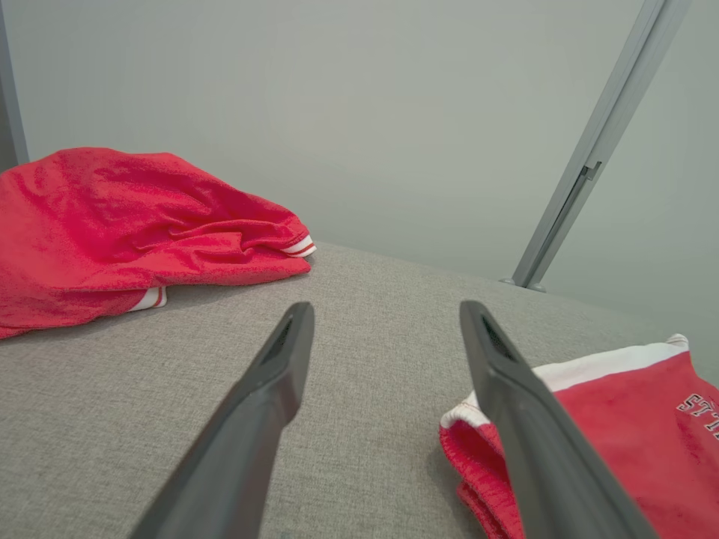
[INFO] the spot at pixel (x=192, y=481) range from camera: 6 centimetres
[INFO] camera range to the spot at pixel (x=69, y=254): 28 centimetres
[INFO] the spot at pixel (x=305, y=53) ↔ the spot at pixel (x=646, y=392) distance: 64 centimetres
